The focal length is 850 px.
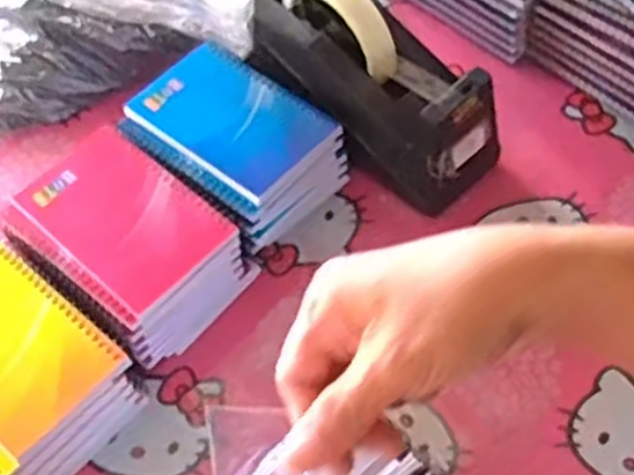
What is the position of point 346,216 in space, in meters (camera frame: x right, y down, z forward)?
(0.021, -0.015, 0.597)

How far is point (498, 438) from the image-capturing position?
495 mm

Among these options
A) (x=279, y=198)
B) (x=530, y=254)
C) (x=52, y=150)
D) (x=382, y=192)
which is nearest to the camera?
(x=530, y=254)

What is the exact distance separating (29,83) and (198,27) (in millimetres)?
143

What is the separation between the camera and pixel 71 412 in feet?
1.601

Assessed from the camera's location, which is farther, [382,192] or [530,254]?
[382,192]

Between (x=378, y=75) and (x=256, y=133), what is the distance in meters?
0.091

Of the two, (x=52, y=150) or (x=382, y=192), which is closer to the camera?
(x=382, y=192)

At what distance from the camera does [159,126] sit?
58.0 centimetres

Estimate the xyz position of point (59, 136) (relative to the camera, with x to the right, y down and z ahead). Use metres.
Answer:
(-0.200, -0.079, 0.668)

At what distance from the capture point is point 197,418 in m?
0.528

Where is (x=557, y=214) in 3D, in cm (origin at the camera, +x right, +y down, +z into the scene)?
(16.7, -1.6, 58.4)

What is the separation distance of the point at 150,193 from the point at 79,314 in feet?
0.290

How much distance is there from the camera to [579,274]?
0.283 meters

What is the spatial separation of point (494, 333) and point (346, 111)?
316 mm

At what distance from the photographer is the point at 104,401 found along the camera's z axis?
501mm

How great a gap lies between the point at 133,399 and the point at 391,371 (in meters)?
0.279

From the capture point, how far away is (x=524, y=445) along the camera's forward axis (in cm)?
49.5

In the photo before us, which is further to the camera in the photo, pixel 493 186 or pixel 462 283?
pixel 493 186

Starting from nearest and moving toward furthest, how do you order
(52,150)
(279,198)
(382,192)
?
(279,198)
(382,192)
(52,150)

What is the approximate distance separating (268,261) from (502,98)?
8.51 inches

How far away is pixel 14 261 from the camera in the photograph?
1.773 feet

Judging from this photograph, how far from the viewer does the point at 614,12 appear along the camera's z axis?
0.570 m
